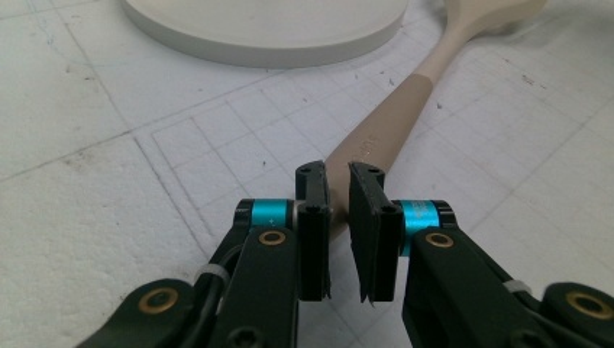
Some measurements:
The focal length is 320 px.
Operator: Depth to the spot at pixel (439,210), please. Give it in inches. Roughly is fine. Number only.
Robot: 3
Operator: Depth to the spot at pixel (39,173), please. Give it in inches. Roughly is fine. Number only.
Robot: 5
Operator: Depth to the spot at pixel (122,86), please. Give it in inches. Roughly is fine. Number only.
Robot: 6
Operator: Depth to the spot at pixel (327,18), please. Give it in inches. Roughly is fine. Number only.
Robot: 8
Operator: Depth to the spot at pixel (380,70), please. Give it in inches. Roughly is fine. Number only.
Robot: 8
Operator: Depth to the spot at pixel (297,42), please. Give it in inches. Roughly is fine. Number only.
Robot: 7
